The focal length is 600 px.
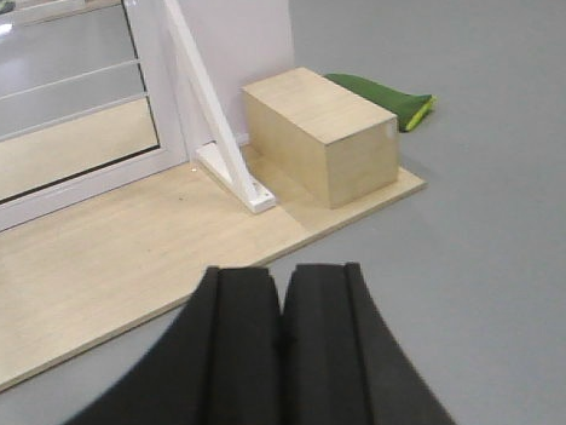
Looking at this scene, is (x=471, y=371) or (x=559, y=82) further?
(x=559, y=82)

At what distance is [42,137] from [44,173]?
0.109m

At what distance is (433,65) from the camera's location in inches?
92.08

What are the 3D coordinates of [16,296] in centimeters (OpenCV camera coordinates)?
(-63.2, 19.6, 145.6)

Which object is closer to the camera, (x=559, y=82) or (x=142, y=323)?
(x=142, y=323)

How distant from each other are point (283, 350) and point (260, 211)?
1508 millimetres

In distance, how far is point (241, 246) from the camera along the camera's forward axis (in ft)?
4.961

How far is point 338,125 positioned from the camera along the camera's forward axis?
1.559 metres

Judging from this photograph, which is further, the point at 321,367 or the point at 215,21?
the point at 215,21

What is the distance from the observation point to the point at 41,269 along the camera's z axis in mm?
1526

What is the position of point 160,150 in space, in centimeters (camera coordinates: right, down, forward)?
(-37.5, -18.9, 182.5)

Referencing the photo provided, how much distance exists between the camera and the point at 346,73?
7.814 ft

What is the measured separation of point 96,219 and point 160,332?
19.55 inches

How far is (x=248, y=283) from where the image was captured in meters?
0.136

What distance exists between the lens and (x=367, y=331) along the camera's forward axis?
11.9 cm

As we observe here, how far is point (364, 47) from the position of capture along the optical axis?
8.473 ft

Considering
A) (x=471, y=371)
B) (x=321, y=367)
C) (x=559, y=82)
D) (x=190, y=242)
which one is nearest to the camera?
(x=321, y=367)

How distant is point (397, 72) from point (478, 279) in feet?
3.922

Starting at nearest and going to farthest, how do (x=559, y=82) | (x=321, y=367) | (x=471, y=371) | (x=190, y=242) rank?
1. (x=321, y=367)
2. (x=471, y=371)
3. (x=190, y=242)
4. (x=559, y=82)

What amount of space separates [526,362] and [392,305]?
282 mm

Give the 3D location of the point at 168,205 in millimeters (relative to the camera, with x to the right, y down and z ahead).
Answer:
(-323, -21, 1701)

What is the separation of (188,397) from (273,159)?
171.9 centimetres

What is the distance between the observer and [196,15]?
1.700 m
